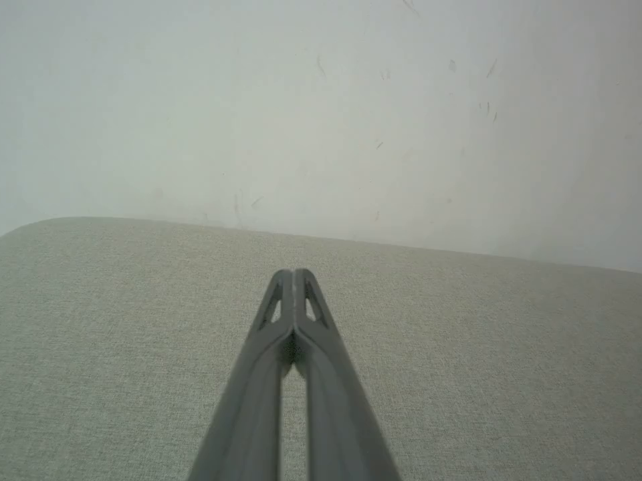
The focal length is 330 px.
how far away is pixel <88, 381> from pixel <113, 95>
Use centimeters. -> ~46 cm
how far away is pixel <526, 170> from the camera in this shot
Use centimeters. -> ~60 cm
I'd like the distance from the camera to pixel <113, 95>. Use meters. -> ~0.50 m
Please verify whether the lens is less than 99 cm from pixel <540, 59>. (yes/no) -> Yes
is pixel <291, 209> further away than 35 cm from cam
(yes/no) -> Yes
